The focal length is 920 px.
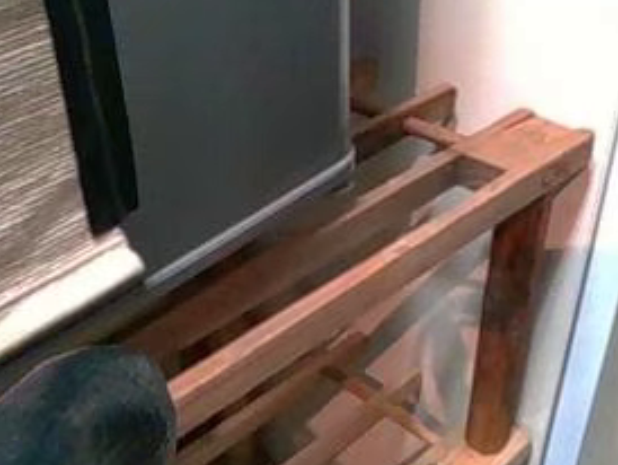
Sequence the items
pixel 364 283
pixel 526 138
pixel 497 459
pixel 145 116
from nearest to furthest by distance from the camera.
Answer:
pixel 145 116 < pixel 364 283 < pixel 526 138 < pixel 497 459

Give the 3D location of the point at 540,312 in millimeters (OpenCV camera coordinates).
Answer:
(127, 44, 499)

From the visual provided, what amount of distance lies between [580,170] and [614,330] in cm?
9.9

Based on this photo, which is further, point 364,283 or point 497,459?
point 497,459

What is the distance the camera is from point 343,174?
34.9cm

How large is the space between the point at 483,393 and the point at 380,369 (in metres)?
0.09

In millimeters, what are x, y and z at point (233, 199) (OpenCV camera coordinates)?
(-24, -10, 298)

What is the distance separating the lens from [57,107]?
225mm

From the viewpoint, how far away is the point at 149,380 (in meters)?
0.10

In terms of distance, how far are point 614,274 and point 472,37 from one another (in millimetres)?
136

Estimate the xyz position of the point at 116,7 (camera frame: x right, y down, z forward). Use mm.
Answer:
(-47, -54, 231)

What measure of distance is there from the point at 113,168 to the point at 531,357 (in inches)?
13.25

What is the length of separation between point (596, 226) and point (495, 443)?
15.6cm

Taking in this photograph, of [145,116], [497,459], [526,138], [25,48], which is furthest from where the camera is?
[497,459]

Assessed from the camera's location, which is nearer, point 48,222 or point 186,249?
point 48,222

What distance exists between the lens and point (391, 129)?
0.45m

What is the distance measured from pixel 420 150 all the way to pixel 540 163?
0.07 meters

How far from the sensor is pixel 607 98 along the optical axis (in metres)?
0.41

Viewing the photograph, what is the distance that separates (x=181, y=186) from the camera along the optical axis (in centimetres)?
27.5

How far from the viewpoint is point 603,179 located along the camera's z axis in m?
0.43

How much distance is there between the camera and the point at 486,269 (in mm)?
482

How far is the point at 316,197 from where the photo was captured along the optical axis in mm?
343

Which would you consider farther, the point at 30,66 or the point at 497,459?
the point at 497,459
